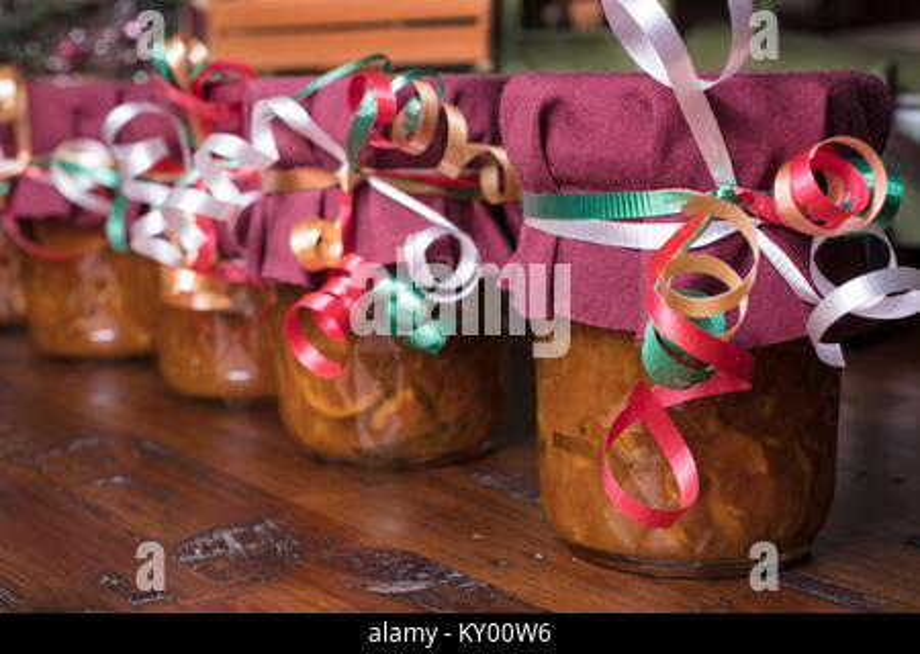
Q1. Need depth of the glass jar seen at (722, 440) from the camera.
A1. 46.2 centimetres.

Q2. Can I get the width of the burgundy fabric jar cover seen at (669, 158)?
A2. 9.2 centimetres.

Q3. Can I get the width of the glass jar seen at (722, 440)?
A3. 7.8 centimetres.

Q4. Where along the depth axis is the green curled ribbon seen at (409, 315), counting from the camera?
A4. 54.7 centimetres.

